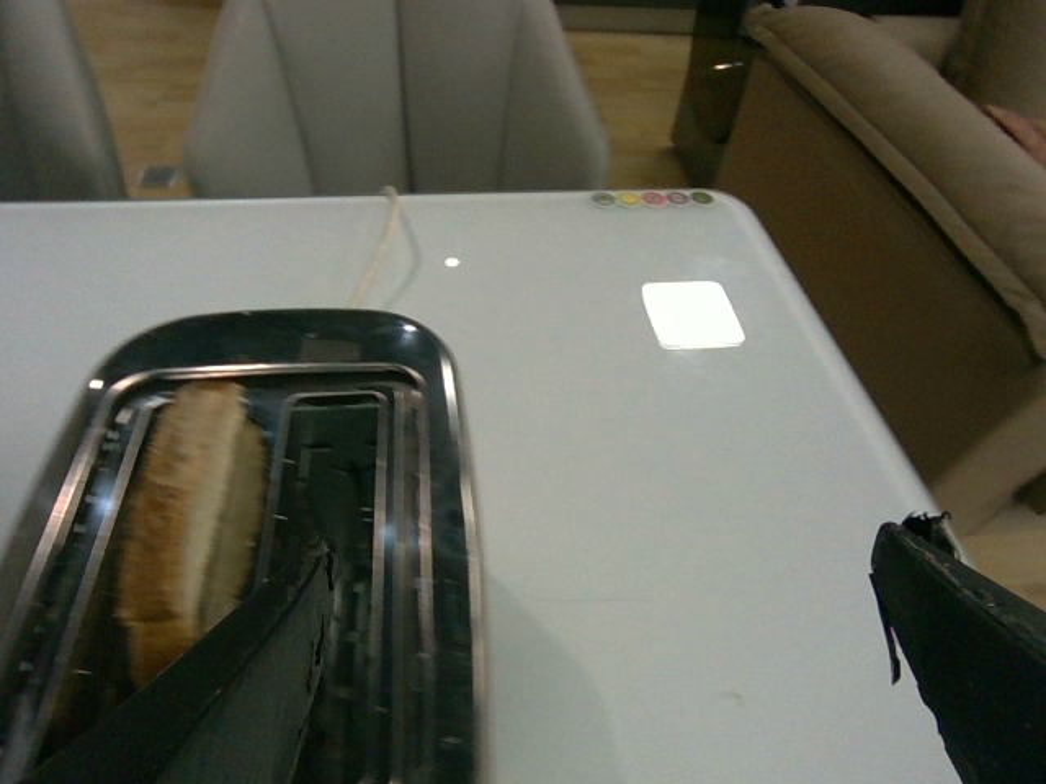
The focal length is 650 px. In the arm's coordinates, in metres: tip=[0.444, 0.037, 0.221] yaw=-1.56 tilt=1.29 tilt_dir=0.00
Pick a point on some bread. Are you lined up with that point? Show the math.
Bread: at (190, 508)
Going straight down, the gripper lands: below the picture
Offset right in the picture ~ -0.101 m
Offset up in the picture ~ 0.052 m
Picture right, in the arm's axes = (cos(yaw), sin(yaw)) = (cos(-1.56), sin(-1.56)) = (0.011, -1.000)
Picture up, in the arm's axes = (-sin(yaw), cos(yaw)) = (1.000, 0.011)
Move = offset right * picture right + offset up * picture up = -0.101 * (0.011, -1.000) + 0.052 * (1.000, 0.011) = (0.051, 0.102) m
Target = tip + move = (0.444, 0.037) + (0.051, 0.102) = (0.495, 0.139) m
Length of the move = sqrt(0.051**2 + 0.102**2) = 0.114 m
Lined up (within 0.02 m)? 0.114 >= 0.02, so no
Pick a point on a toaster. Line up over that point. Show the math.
Toaster: at (443, 492)
Going straight down, the gripper lands: below the picture
Offset right in the picture ~ -0.033 m
Offset up in the picture ~ 0.084 m
Picture right, in the arm's axes = (cos(yaw), sin(yaw)) = (cos(-1.56), sin(-1.56)) = (0.011, -1.000)
Picture up, in the arm's axes = (-sin(yaw), cos(yaw)) = (1.000, 0.011)
Move = offset right * picture right + offset up * picture up = -0.033 * (0.011, -1.000) + 0.084 * (1.000, 0.011) = (0.084, 0.034) m
Target = tip + move = (0.444, 0.037) + (0.084, 0.034) = (0.528, 0.071) m
Length of the move = sqrt(0.084**2 + 0.034**2) = 0.091 m
Already lined up (within 0.02 m)? 0.091 >= 0.02, so no
